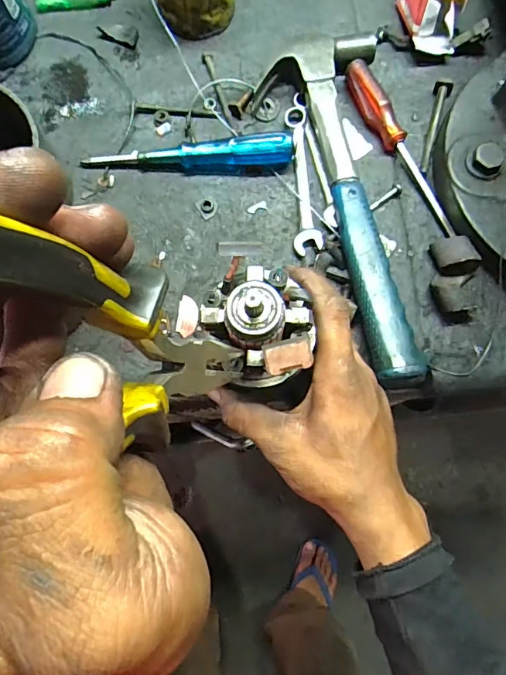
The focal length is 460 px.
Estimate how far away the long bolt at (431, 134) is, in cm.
43.1
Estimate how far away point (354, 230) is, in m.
0.383
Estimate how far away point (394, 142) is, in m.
0.409
